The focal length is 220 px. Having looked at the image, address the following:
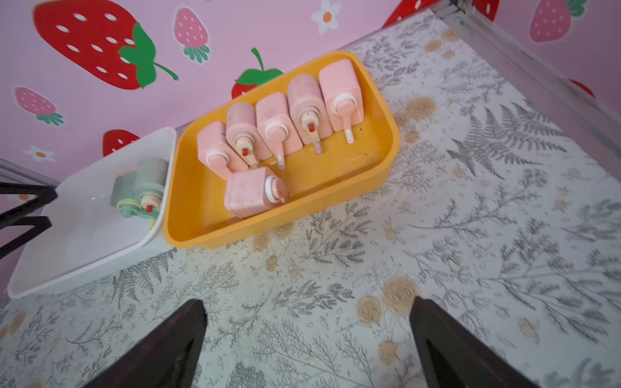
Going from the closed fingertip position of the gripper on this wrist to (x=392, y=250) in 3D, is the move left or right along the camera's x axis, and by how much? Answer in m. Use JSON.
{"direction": "right", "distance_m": 0.107}

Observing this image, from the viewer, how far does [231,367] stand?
0.901 feet

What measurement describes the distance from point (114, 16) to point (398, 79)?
54.1 centimetres

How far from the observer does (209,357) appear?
0.950ft

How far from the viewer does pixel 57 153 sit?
60.6cm

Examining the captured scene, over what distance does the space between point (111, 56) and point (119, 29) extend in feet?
0.208

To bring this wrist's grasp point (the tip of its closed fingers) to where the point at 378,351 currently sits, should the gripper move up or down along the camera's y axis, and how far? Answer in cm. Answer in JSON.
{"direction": "down", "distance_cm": 11.0}

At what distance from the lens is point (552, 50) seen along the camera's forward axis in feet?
1.068

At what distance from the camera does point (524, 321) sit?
20.7 centimetres

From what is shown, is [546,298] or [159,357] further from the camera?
[546,298]

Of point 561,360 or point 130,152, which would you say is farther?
point 130,152

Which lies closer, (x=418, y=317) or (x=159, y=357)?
(x=159, y=357)

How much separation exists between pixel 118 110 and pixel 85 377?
518mm

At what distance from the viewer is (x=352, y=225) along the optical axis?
30.3 centimetres

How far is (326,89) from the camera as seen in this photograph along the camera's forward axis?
0.320m

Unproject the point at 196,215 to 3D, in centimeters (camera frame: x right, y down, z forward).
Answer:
(-19.2, 4.1, 37.9)

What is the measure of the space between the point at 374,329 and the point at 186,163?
15.33 inches

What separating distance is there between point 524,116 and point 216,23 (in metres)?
0.545

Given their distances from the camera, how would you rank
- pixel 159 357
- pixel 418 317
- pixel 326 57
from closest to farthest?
pixel 159 357
pixel 418 317
pixel 326 57

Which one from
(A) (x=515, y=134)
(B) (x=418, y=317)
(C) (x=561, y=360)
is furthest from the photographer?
(A) (x=515, y=134)

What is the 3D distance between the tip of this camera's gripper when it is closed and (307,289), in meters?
0.202

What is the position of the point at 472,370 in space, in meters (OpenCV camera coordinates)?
(0.050, 0.050, 0.065)

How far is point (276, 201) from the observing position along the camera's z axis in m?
0.290

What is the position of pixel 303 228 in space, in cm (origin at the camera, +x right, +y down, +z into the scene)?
(-0.5, 5.3, 32.6)

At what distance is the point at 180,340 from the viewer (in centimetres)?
8.1

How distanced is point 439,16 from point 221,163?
20.26 inches

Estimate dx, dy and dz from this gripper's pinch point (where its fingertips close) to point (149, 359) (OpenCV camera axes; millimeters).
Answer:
(-48, -3, -29)
